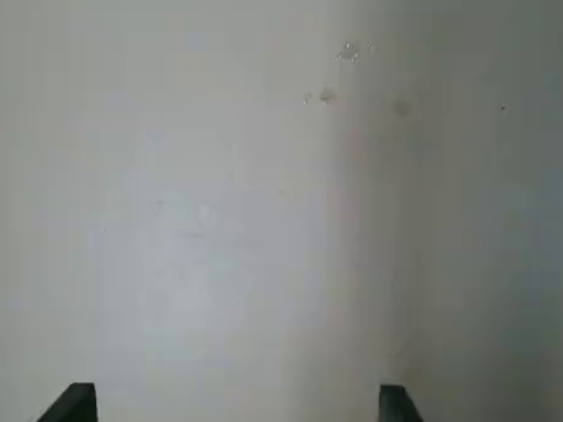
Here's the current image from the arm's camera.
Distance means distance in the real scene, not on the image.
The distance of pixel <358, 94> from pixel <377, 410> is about 39 centimeters.
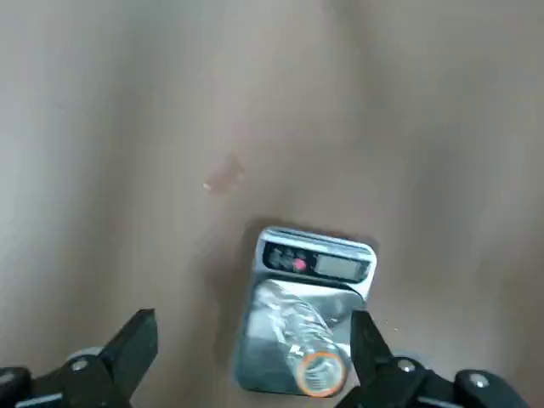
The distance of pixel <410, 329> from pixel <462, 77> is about 34 centimeters.
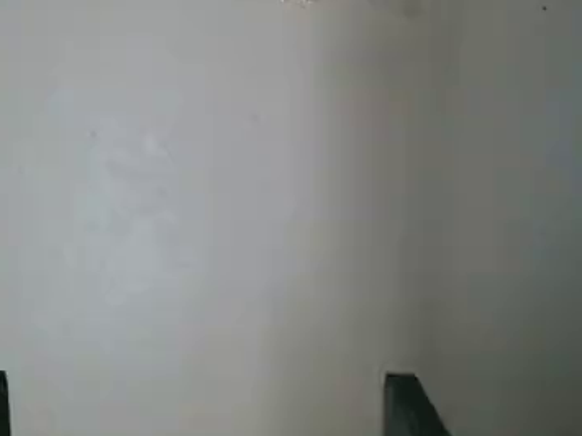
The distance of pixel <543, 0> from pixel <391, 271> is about 26 centimeters.
